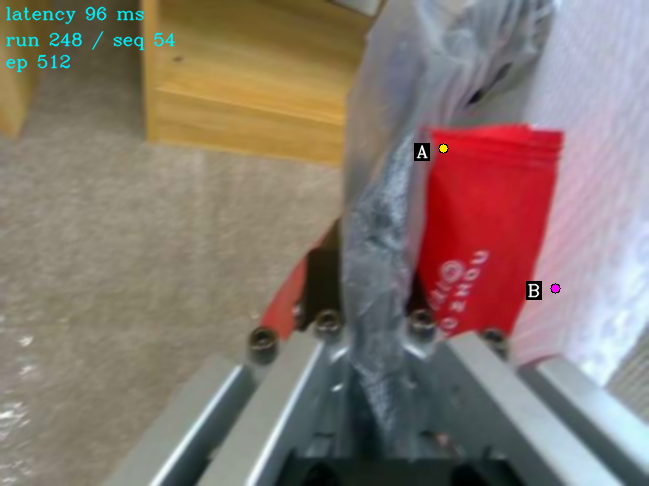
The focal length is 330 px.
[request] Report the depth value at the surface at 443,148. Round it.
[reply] ~12 centimetres
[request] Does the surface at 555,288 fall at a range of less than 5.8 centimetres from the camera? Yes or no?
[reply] no
